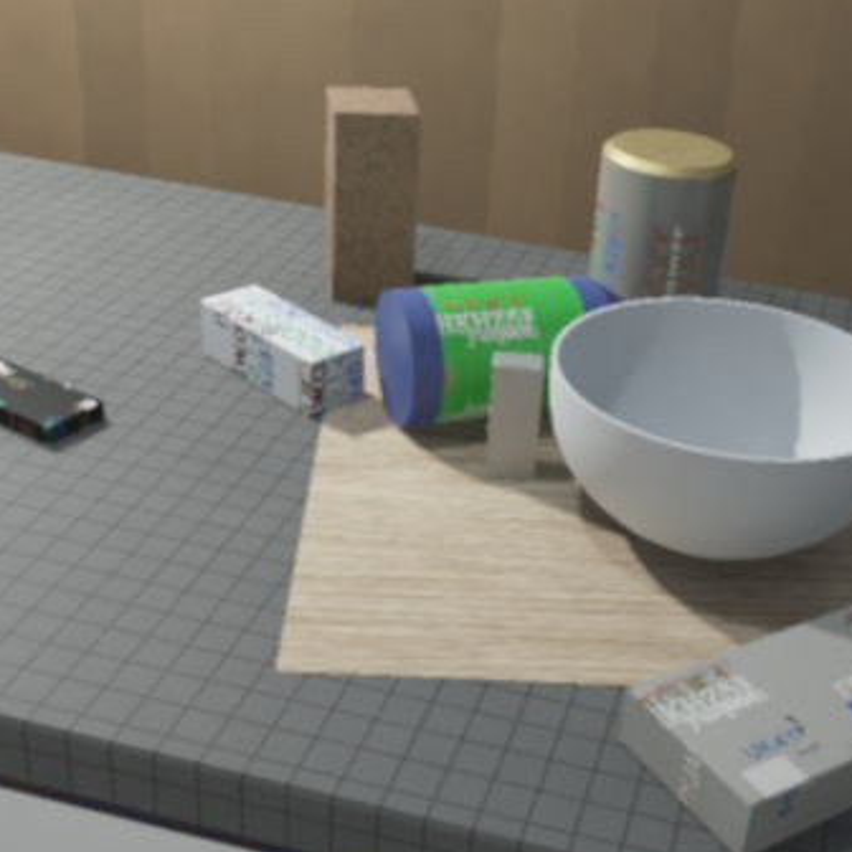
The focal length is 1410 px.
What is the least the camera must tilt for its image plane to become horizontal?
around 62°
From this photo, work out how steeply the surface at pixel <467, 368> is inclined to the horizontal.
around 77°
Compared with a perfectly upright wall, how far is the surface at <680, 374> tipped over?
around 23°
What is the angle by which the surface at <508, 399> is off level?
around 90°
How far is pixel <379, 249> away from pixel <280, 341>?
around 0.13 m
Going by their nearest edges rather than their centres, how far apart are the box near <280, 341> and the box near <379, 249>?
around 0.07 m
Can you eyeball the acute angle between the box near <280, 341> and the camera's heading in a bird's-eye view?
around 43°
